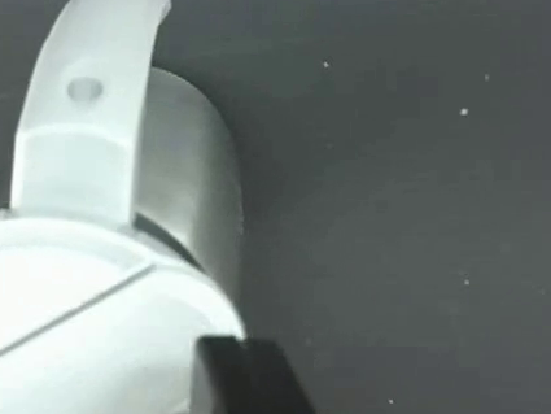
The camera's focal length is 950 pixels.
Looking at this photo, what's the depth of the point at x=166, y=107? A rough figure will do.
It's about 0.35 m away.

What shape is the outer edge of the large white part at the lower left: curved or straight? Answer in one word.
Curved

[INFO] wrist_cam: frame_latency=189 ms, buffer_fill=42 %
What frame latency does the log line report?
The log line reports a frame latency of 189 ms.

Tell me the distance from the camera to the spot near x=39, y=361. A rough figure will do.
It's 0.18 m away.

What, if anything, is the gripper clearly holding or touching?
Nothing that can be clearly seen

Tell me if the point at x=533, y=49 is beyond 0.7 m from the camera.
No.

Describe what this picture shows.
A white part with a rounded edge and an upright strip with a hole sits beside a curved grey metallic-looking surface and a black piece, against a dark grey background with small pale specks.

